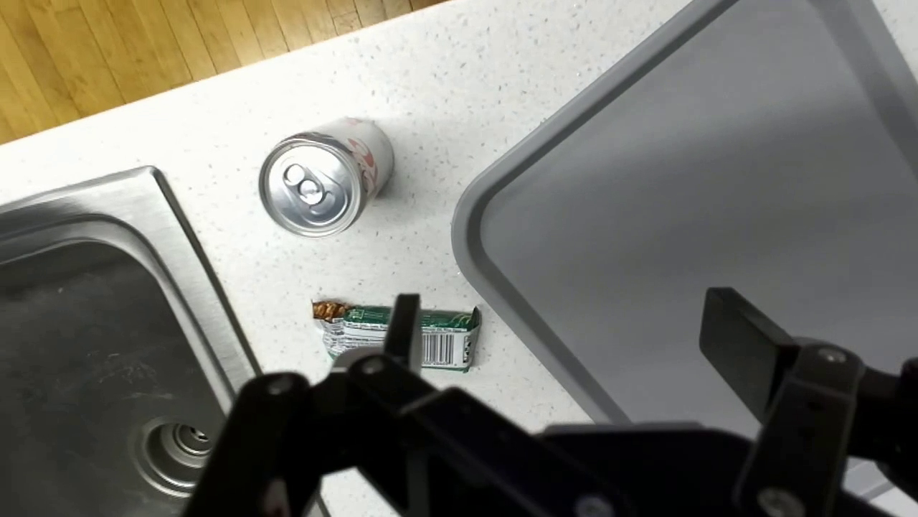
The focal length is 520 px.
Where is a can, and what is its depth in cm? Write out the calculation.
Pixel: (330, 164)
Opposite edges: (311, 130), (346, 228)
Span in the image = √((346 − 311)² + (228 − 130)²) = 104 px
True span ≈ 5.4 cm
Distance = focal length × true span / span in the image = 520 × 5.4 / 104 = 27.0 cm
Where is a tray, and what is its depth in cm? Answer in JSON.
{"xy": [715, 173], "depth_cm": 36.6}
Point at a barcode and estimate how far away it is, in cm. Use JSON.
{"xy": [438, 342], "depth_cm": 39.4}
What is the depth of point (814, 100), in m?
0.348
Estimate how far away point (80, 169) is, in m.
0.383
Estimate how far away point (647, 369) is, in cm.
41.6
